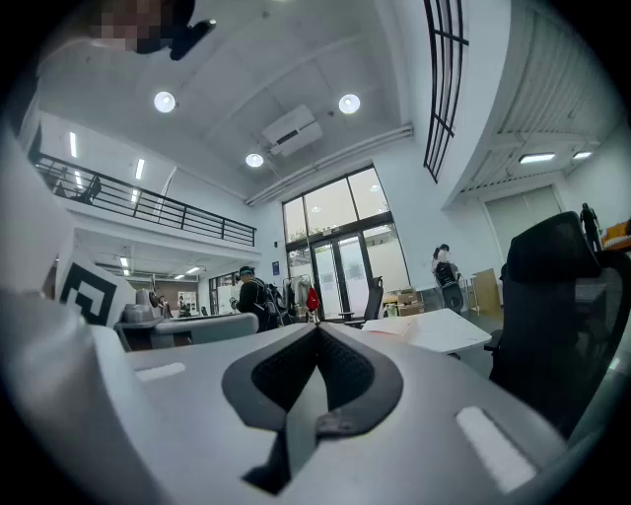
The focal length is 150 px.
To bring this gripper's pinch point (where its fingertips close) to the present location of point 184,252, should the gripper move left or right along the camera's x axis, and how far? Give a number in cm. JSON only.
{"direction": "left", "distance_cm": 358.2}

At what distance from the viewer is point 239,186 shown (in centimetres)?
483.5

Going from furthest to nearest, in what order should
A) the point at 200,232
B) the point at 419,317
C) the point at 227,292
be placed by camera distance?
the point at 227,292 → the point at 200,232 → the point at 419,317

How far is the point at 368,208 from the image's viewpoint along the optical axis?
12.795ft

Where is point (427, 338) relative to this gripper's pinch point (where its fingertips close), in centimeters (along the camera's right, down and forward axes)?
(54.6, 38.6, 46.2)

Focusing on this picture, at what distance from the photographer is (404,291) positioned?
276.3 centimetres

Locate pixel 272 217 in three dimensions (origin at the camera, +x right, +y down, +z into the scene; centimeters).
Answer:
(-163.2, -116.2, 509.3)

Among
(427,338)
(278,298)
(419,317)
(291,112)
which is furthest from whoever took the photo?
(291,112)

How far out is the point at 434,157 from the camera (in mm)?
2430

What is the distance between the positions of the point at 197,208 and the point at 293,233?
303.4 centimetres

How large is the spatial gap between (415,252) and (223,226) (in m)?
5.347

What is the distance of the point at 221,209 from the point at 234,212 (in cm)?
48.6

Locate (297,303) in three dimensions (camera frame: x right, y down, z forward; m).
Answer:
(-0.548, 1.387, 3.704)

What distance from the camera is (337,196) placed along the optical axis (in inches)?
173.81

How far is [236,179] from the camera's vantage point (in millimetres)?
4737

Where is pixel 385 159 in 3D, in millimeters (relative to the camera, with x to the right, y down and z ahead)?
(1892, -2541, 3558)

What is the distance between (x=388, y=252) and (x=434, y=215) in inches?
54.83

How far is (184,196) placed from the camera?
3.167 m

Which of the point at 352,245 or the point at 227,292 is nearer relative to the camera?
the point at 352,245

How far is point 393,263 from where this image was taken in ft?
11.204

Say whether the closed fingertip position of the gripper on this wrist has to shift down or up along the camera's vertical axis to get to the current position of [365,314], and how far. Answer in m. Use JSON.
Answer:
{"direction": "down", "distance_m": 0.873}

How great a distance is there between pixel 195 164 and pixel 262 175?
243.6 centimetres

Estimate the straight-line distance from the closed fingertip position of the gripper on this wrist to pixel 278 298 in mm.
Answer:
1984

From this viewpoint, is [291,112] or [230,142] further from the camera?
[230,142]

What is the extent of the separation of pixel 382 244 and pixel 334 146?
3270mm

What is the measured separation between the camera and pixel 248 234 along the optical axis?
5029 mm

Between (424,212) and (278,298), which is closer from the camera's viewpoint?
(278,298)
